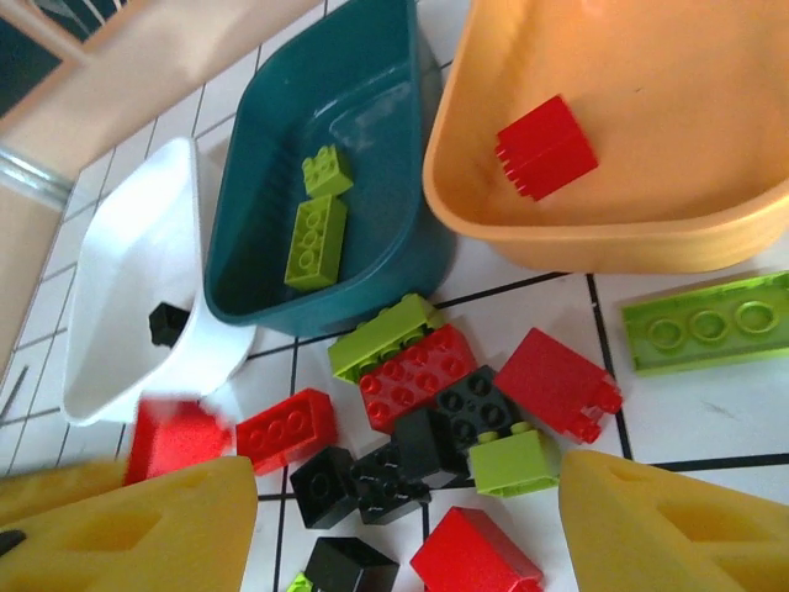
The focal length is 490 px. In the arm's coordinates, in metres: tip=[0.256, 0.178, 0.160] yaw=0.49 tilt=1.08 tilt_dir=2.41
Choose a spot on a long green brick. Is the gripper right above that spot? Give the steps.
Long green brick: pixel (735, 321)
Going straight down, the gripper lands at: (599, 528)
Error right in the image: about 0.071 m
Error up in the image: about 0.071 m
Image right, in the arm's axes = (cos(yaw), sin(yaw)) = (cos(0.49), sin(0.49)) = (0.882, 0.471)
Image up, in the arm's axes = (-sin(yaw), cos(yaw)) = (-0.471, 0.882)
Move = error right * image right + error up * image up = 0.071 * (0.882, 0.471) + 0.071 * (-0.471, 0.882) = (0.029, 0.096) m
Goal = tip + move = (0.256, 0.178) + (0.029, 0.096) = (0.285, 0.274) m
Distance to move = sqrt(0.029^2 + 0.096^2) = 0.100 m
Lined up (within 0.02 m)? 0.100 >= 0.02, so no
